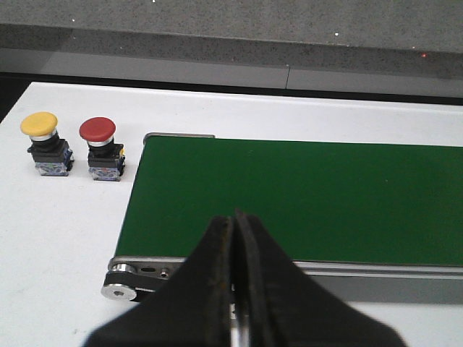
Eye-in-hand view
- the yellow button at pixel (40,123) real width (cm): 3.7
